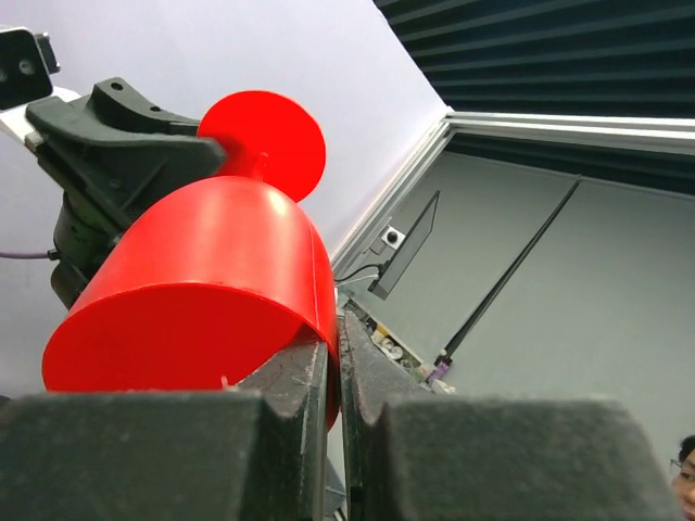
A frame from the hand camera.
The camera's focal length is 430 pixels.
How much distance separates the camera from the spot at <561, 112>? 2.484 m
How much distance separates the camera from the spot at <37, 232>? 0.682 m
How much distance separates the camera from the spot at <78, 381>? 0.121 m
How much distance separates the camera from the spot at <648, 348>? 2.161 m
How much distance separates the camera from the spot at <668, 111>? 2.013 m
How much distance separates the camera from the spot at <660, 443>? 1.919 m
